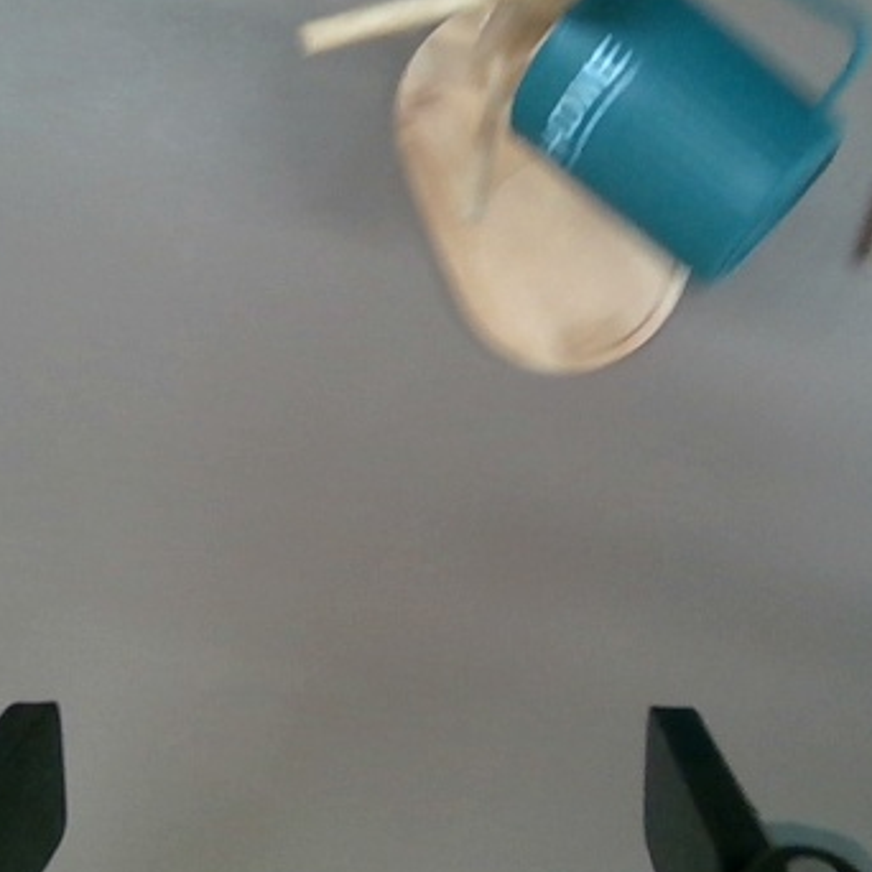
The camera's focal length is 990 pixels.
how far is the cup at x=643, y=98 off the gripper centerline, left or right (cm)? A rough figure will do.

right 9

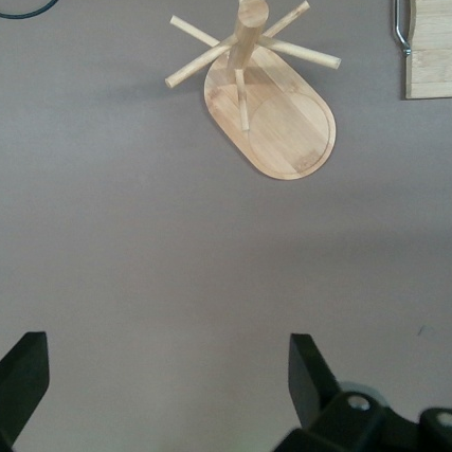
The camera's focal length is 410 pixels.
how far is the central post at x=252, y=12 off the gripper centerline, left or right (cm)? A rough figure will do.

right 6

